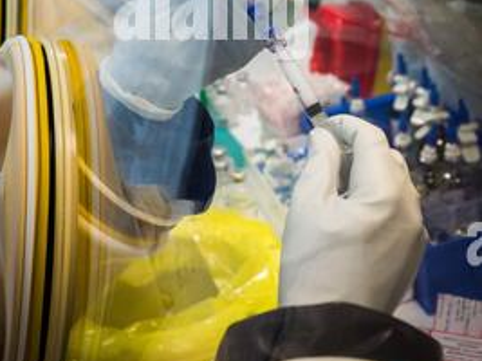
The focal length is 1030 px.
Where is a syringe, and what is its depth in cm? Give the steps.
Position in the image: (304, 92)
Edges: (253, 4), (347, 188)
Size in the image = sqrt((347 - 253)**2 + (188 - 4)**2) = 207 px
Physical size ~ 13.8 cm
Distance from the camera = focal length * physical size / size in the image = 1030 * 13.8 / 207 = 68.7 cm
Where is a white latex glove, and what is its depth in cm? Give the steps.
Position in the image: (352, 224)
Edges: (342, 302), (363, 121)
Size in the image = sqrt((363 - 342)**2 + (302 - 121)**2) = 182 px
Physical size ~ 9.8 cm
Distance from the camera = focal length * physical size / size in the image = 1030 * 9.8 / 182 = 55.5 cm
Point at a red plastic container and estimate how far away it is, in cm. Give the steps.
Position in the image: (347, 42)
Edges: (342, 4), (365, 96)
Size in the image = sqrt((365 - 342)**2 + (96 - 4)**2) = 95 px
Physical size ~ 10.5 cm
Distance from the camera = focal length * physical size / size in the image = 1030 * 10.5 / 95 = 113.8 cm
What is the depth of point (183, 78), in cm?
74.2
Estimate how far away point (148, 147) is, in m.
0.73
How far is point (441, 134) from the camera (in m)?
0.95
